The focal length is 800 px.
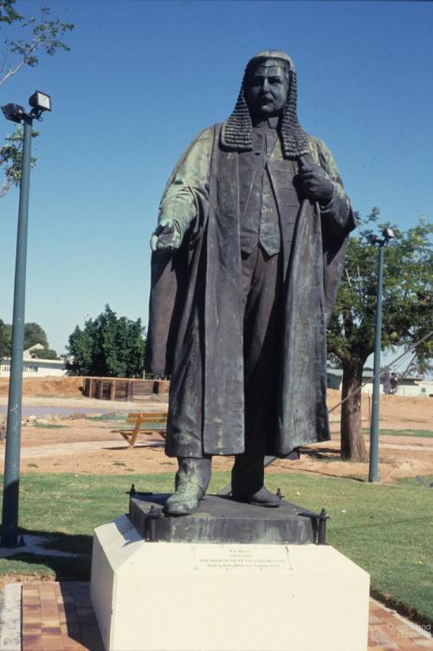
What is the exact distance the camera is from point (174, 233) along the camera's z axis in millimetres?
3963

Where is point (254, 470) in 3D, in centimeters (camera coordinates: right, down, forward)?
(22, 83, 457)

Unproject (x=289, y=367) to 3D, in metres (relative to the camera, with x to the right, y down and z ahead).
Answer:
(0.38, 0.22, 4.18)

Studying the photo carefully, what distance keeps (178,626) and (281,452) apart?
106 centimetres

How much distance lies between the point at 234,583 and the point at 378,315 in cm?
1137

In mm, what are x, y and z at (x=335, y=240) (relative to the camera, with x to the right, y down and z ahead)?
(688, -490, 4602)

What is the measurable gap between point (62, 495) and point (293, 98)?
8053 mm

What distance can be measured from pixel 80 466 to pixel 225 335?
11.9 metres

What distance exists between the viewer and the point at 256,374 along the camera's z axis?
14.3 feet

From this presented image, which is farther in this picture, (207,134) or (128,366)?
(128,366)

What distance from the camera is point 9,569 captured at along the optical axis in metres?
6.19

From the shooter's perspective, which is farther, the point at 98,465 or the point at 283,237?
the point at 98,465

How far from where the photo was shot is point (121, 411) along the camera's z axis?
35.2m

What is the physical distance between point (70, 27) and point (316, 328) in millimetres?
13798

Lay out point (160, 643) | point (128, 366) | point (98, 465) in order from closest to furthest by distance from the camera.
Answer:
point (160, 643), point (98, 465), point (128, 366)

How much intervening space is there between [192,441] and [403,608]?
240 cm

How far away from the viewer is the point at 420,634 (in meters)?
4.75

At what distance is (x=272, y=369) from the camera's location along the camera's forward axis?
4348 millimetres

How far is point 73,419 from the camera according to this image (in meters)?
28.8

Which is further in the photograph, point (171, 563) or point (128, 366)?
point (128, 366)

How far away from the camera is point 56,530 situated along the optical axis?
8.38m

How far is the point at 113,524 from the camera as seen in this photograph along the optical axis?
4.62 m

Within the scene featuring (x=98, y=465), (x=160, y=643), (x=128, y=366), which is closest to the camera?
(x=160, y=643)
